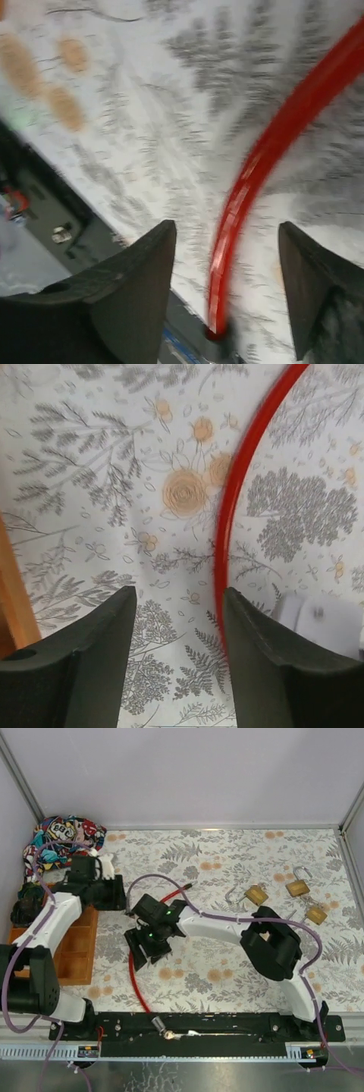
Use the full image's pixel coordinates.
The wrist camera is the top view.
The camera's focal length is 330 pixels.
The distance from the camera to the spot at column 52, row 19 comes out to 17.8 cm.
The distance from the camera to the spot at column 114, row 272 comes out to 8.9 cm.
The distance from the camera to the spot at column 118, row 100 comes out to 18.0 cm.
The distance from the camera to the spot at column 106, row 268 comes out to 9.4 cm.
